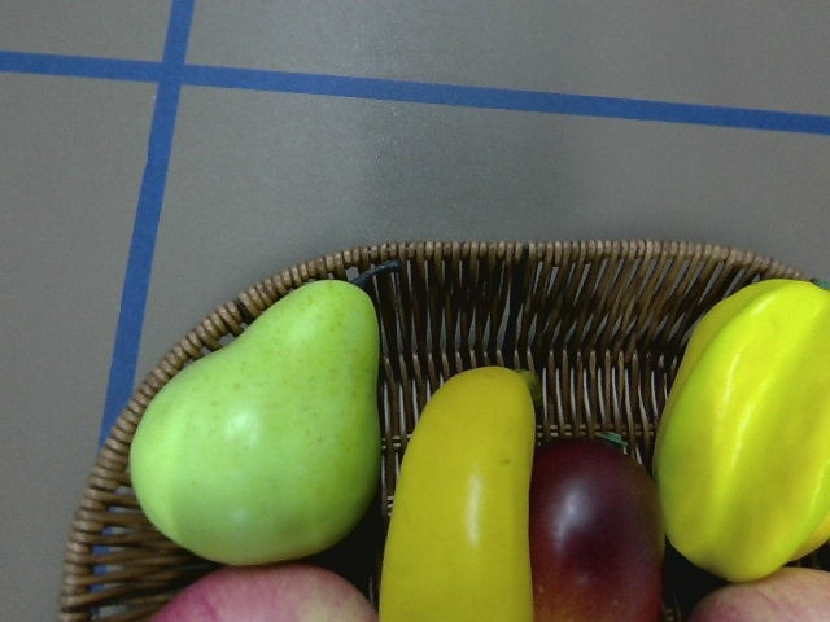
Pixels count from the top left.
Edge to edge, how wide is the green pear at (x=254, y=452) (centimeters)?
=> about 6.9 centimeters
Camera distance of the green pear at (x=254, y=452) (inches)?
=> about 6.3 inches
